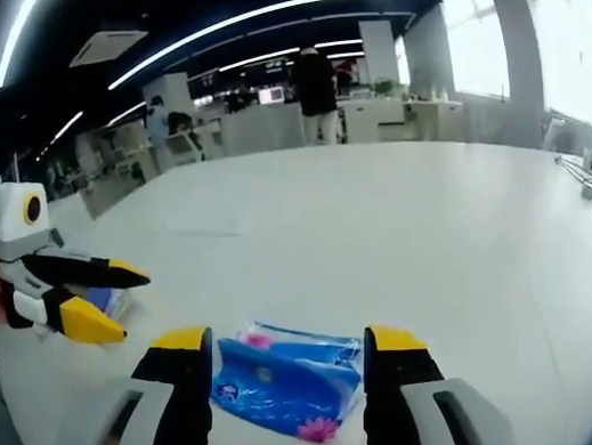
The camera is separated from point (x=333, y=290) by 29 cm.
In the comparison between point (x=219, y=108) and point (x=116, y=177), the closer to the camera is point (x=219, y=108).
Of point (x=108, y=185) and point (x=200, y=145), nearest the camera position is point (x=200, y=145).
